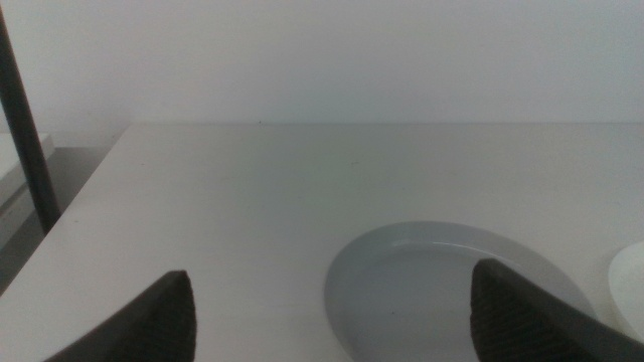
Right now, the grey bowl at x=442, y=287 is 254 mm from the gripper tips.
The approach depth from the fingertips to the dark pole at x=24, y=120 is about 268 mm.
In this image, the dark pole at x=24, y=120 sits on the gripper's left.
